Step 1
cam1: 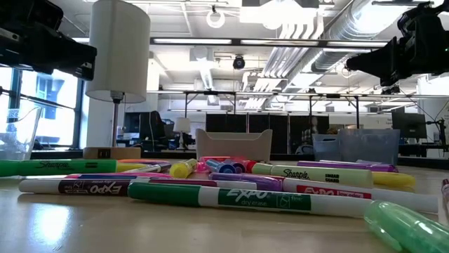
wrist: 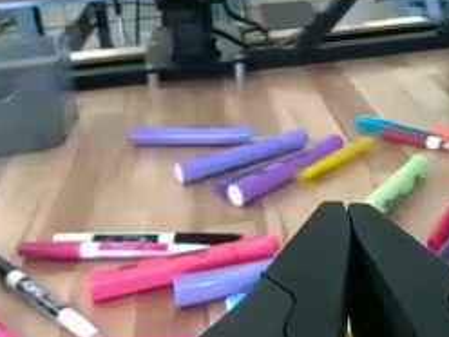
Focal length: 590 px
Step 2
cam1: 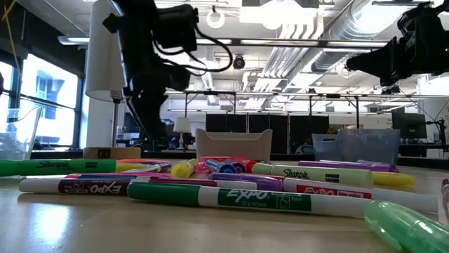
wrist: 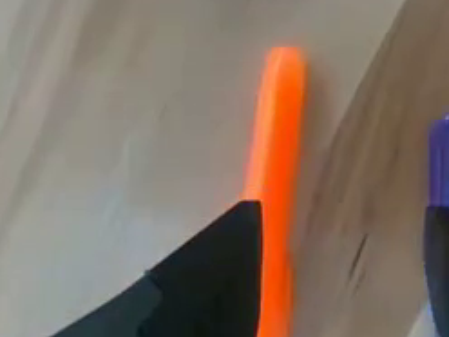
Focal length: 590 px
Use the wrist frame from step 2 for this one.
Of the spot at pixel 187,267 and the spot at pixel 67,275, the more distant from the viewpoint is the spot at pixel 67,275.
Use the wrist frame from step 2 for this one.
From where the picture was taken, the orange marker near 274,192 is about 14.9 centimetres away.
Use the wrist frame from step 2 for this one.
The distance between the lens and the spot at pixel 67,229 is 16.5 centimetres.
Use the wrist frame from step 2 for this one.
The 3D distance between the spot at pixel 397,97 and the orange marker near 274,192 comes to 4.0 centimetres.
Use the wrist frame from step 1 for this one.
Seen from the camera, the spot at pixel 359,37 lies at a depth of 76.9 centimetres.
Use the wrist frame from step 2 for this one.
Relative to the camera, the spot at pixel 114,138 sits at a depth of 15.9 centimetres.
